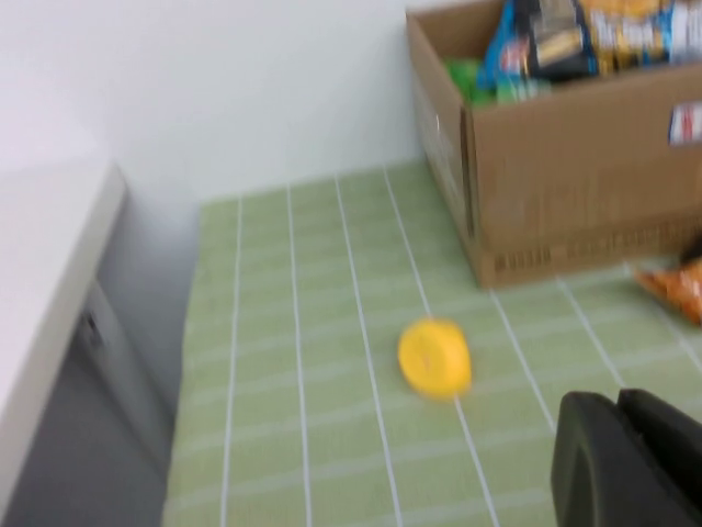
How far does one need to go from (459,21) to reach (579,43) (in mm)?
127

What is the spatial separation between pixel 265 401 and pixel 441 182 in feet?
0.77

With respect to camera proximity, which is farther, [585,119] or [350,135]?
[350,135]

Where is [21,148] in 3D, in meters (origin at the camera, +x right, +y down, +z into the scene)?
(-0.287, -0.114, 0.591)

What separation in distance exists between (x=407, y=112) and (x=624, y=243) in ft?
0.76

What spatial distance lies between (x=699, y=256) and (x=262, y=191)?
367 mm

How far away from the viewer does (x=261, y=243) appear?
0.55 m

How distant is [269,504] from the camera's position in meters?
0.35

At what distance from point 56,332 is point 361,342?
205 millimetres

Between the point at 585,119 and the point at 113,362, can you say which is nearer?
the point at 585,119

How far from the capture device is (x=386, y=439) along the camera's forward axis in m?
0.37

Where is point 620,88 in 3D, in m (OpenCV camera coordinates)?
(0.152, -0.106, 0.375)

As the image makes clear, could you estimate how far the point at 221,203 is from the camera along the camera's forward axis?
2.025ft

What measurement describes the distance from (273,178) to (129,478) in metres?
0.36

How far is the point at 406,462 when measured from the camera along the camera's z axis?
0.36 m

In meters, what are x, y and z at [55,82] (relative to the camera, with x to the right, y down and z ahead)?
(-0.243, -0.163, 0.559)

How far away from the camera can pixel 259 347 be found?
0.45m

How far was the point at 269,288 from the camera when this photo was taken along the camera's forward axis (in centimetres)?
50.3

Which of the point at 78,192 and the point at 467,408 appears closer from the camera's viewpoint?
the point at 467,408

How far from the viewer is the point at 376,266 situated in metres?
0.50

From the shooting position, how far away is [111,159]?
60.2 centimetres
